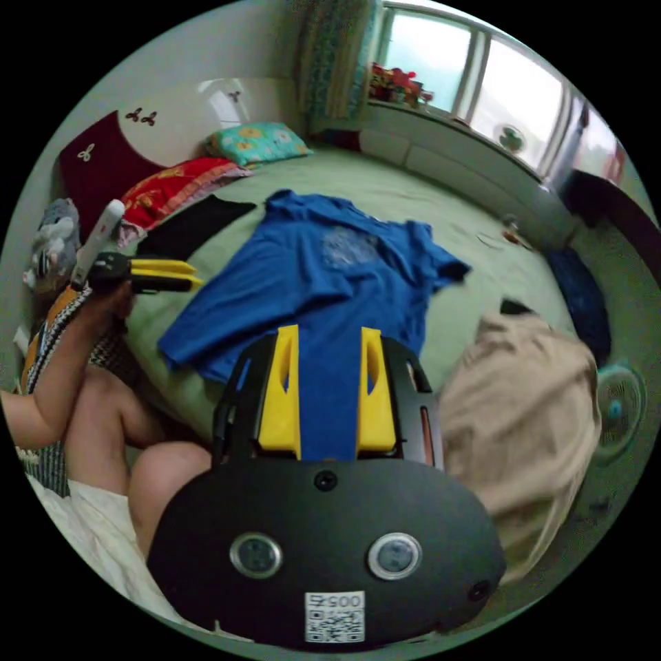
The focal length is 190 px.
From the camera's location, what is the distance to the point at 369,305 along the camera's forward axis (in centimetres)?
35.6

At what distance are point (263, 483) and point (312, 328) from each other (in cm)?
28.9

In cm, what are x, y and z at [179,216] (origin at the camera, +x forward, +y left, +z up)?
(44.9, 49.9, 38.7)

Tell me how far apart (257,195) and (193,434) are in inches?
29.35

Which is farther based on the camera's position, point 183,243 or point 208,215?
point 208,215

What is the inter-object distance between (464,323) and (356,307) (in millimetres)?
237

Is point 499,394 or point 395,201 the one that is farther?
point 395,201

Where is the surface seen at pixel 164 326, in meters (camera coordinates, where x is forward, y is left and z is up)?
(0.318, 0.350, 0.016)

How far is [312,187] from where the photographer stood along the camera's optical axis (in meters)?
0.62

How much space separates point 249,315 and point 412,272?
0.35 metres

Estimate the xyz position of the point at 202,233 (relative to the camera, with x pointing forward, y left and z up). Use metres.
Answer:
(0.427, 0.358, 0.282)

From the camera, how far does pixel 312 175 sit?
0.71 meters

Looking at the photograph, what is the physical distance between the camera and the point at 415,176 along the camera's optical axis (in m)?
0.97

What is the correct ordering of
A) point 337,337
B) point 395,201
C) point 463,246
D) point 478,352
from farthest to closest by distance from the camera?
1. point 395,201
2. point 463,246
3. point 337,337
4. point 478,352

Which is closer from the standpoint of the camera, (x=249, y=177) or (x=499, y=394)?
(x=499, y=394)

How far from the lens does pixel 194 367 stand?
0.908 ft

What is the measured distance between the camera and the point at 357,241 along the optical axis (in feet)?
1.44

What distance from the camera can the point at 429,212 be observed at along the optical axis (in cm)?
65.4

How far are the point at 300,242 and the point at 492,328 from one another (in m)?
0.43

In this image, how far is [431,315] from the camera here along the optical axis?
354 mm

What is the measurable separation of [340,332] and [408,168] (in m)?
1.56

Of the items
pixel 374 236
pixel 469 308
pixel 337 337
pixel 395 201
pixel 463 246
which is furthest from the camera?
pixel 395 201

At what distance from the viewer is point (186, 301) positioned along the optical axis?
34.1 cm
